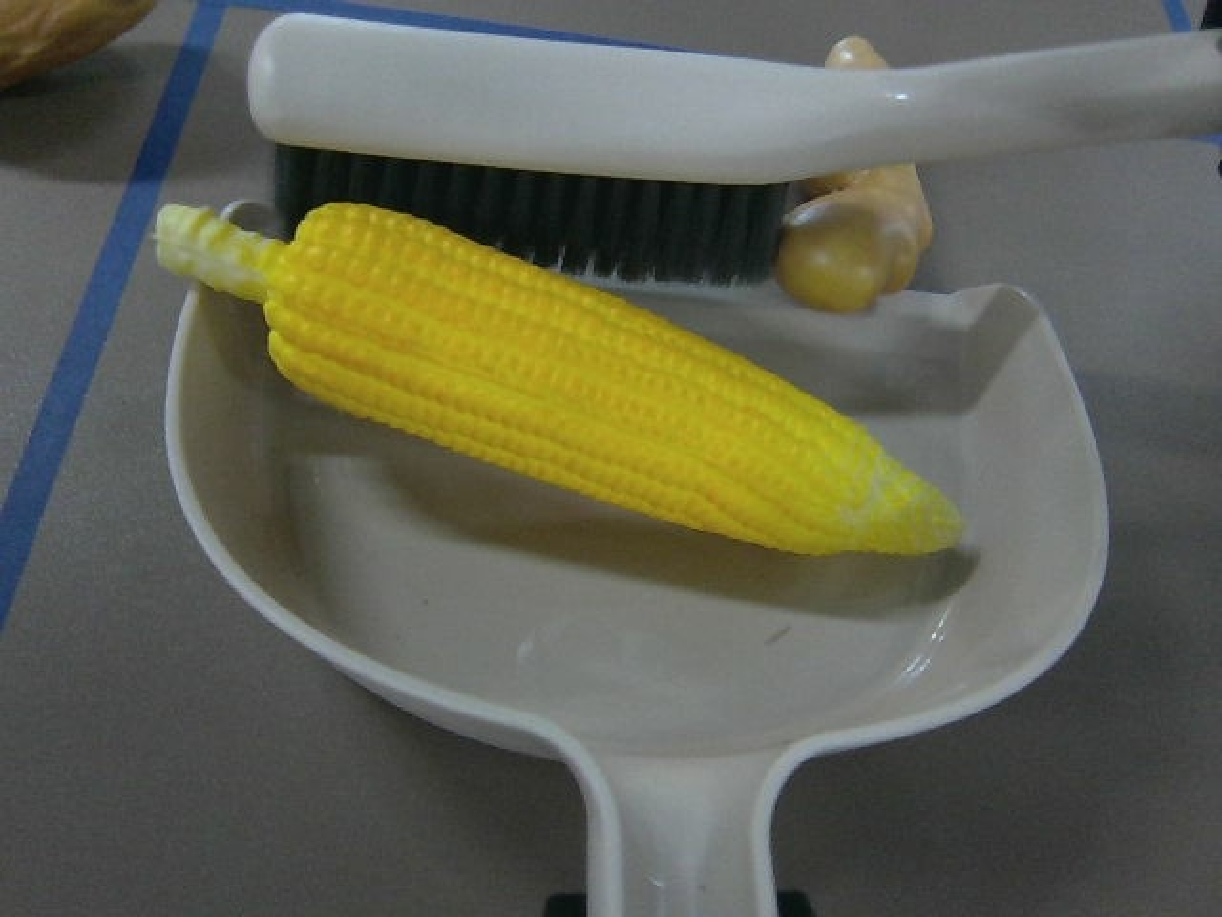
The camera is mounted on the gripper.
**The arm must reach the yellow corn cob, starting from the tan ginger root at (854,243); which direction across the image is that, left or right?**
left

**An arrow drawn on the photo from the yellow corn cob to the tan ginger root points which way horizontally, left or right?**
right

